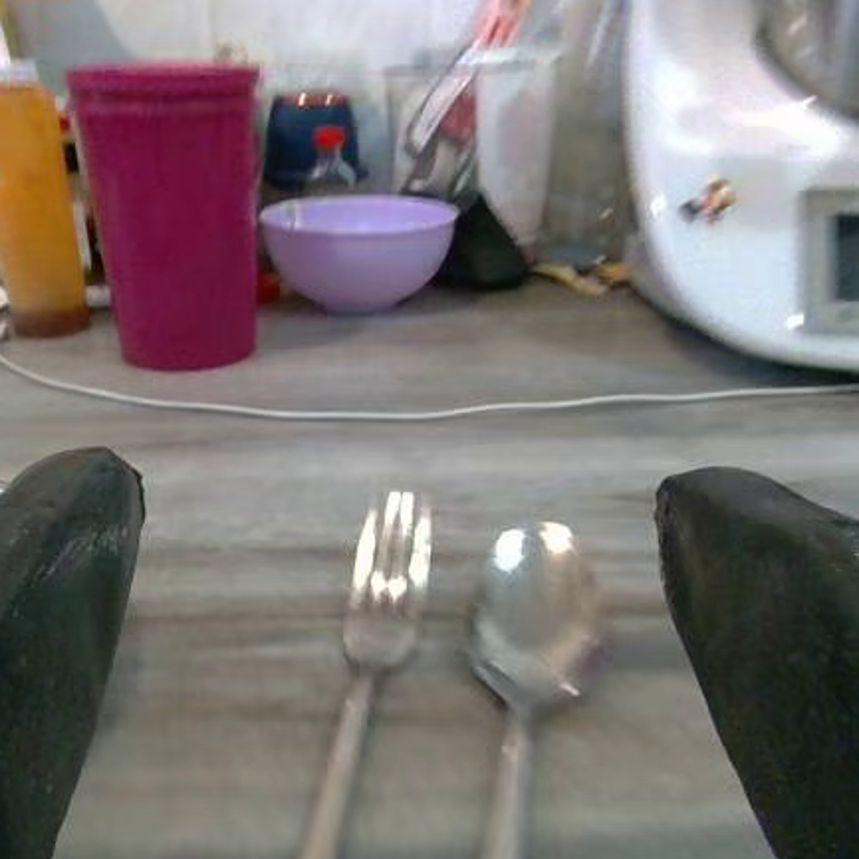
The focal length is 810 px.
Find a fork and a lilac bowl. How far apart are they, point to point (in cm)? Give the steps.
Fork: pixel (395, 544), depth ≈ 30.1 cm
Lilac bowl: pixel (373, 262), depth ≈ 52.8 cm
Offset across the image ≈ 16.2 cm
Depth offset = 52.8 − 30.1 = 22.7 cm
Straight-line distance = √(offset across the image² + depth offset²) = √(16.2² + 22.7²) = 27.9 cm
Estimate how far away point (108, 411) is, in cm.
42.5
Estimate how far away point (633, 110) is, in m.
0.478
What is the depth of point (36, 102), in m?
0.478
